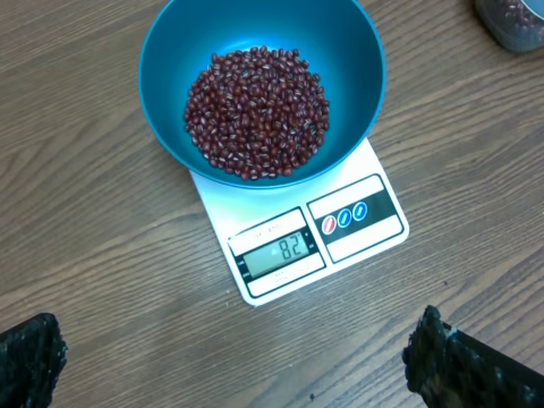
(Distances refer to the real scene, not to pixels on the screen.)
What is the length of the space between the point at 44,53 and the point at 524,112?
47.4 cm

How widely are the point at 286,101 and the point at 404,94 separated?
13.1cm

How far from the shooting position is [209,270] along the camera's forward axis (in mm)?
321

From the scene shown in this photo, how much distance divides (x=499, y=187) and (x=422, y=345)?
0.303 metres

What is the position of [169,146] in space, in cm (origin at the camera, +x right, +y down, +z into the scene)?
(-6.8, -3.8, 24.0)

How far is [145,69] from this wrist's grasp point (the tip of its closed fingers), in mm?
218

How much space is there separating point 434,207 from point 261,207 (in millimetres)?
157

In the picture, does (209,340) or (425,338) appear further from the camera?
(209,340)

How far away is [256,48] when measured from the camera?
0.313 metres

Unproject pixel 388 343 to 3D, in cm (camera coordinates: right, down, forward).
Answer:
(9.7, 11.8, 31.6)

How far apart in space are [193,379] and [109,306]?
0.313ft

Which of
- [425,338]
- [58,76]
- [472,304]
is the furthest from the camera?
[58,76]

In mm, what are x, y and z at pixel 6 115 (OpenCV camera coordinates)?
(-264, -89, 343)

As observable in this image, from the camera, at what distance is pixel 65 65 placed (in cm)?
35.6

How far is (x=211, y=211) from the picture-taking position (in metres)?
0.311

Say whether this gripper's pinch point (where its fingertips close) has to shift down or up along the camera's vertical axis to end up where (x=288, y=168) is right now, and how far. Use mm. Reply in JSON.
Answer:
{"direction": "up", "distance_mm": 62}

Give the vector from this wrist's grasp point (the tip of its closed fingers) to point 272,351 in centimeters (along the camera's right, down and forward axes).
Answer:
(0.9, 9.1, 21.6)

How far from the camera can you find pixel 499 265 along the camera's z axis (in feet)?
1.094

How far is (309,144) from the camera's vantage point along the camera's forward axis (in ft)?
0.986

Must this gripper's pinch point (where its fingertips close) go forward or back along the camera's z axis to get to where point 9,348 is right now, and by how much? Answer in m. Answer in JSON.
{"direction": "back", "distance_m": 0.023}

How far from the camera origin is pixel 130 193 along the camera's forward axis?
0.332 metres

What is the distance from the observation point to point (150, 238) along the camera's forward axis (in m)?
0.324

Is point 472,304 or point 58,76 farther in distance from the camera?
point 58,76

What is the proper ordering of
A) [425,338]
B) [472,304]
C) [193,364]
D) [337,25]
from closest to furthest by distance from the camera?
[425,338]
[337,25]
[193,364]
[472,304]

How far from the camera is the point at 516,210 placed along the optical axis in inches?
13.54

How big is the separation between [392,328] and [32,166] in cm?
36.0

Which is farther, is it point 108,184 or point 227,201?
point 108,184
